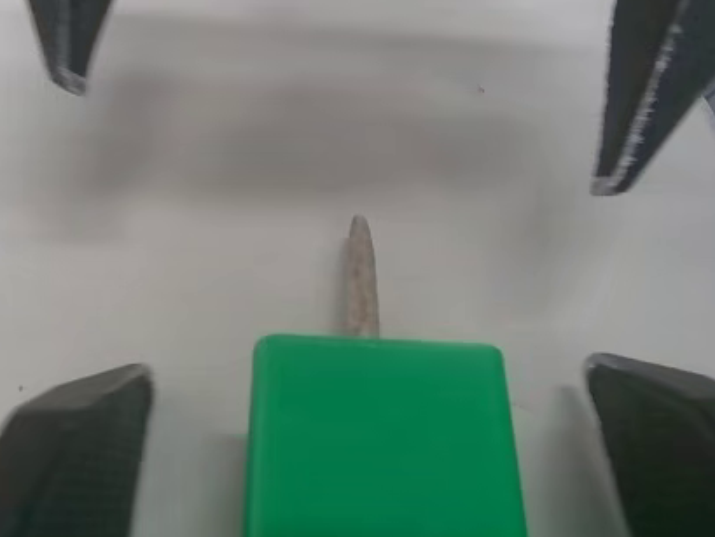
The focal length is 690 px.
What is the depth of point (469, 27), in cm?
15.8
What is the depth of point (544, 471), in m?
0.100
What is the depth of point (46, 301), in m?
0.110
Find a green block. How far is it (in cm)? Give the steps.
Location: (385, 509)
Edges: (247, 489), (522, 497)
Size in pixels = √((522 - 247)² + (497 - 489)²) = 275 px
Actual size ≈ 2.8 cm
Depth = focal length × actual size / size in pixels = 690 × 2.8 / 275 = 7.0 cm
